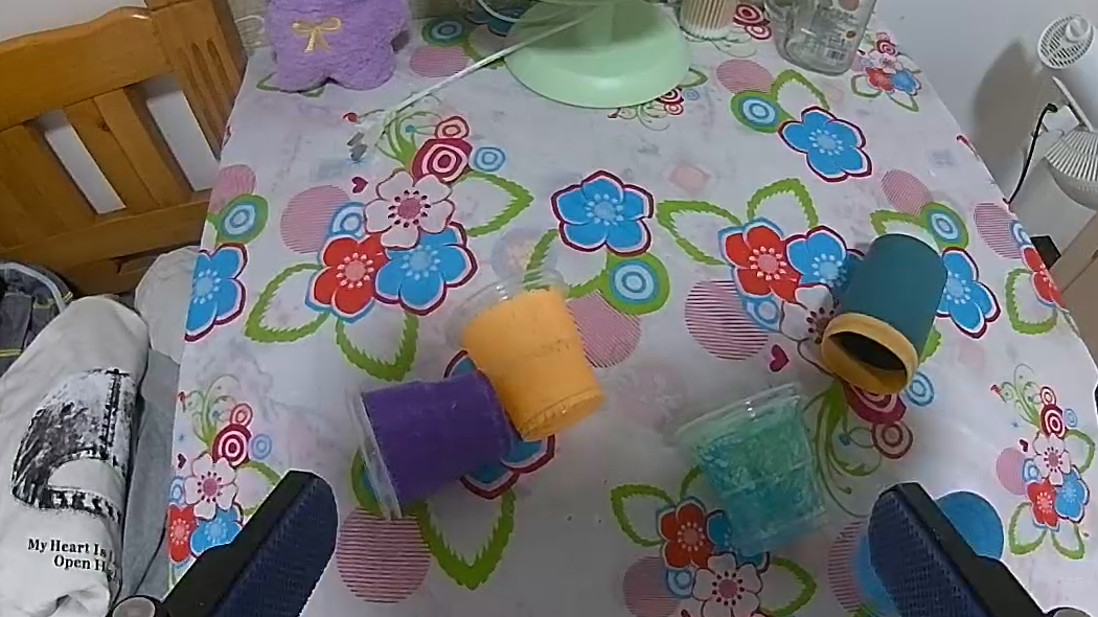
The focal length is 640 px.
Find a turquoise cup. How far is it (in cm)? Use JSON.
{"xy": [760, 470], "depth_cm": 31.8}
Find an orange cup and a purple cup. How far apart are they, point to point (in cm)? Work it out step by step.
Orange cup: pixel (535, 360), depth: about 34.9 cm
Purple cup: pixel (431, 433), depth: about 31.9 cm
Offset across the image: about 6.3 cm
Depth offset = 34.9 - 31.9 = 3.0 cm
Straight-line distance = sqrt(offset across the image^2 + depth offset^2) = sqrt(6.3^2 + 3.0^2) = 7.0 cm
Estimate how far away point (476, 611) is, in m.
0.324
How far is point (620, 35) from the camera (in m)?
0.568
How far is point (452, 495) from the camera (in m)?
0.360
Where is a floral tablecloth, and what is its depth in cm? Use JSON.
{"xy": [488, 611], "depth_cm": 32.4}
